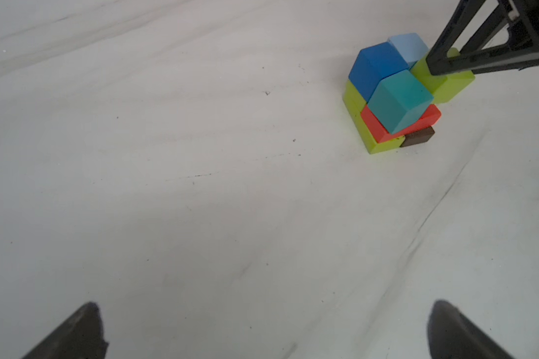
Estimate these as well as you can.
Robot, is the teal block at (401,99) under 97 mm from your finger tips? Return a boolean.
False
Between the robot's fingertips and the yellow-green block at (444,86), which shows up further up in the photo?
The yellow-green block at (444,86)
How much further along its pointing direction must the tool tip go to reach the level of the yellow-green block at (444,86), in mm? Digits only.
178
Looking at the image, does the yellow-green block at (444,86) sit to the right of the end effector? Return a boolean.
True
